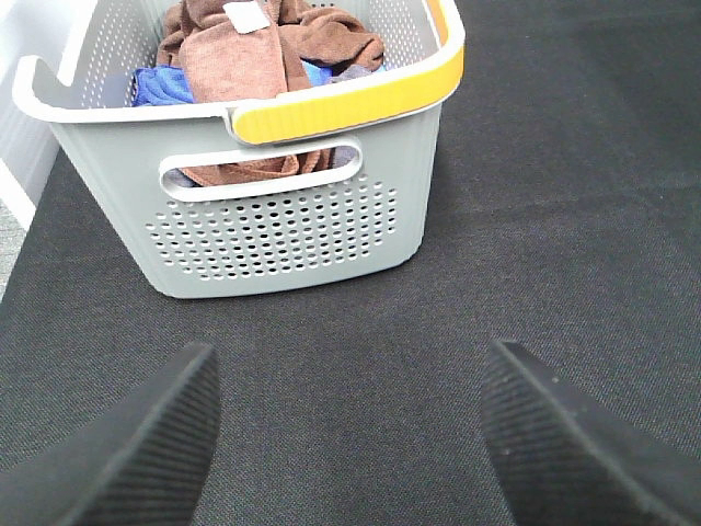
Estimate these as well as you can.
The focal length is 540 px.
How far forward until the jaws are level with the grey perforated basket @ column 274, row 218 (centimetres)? Looks like 24.0 cm.
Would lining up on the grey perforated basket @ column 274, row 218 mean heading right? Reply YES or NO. NO
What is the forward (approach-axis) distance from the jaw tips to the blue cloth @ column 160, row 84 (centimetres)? Roughly 40.9 cm.
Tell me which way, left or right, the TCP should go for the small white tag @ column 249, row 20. Confirmed: left.
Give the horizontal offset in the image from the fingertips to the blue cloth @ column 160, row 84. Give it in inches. Looks like 6.5 in left.
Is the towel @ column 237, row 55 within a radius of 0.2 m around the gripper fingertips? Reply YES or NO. NO
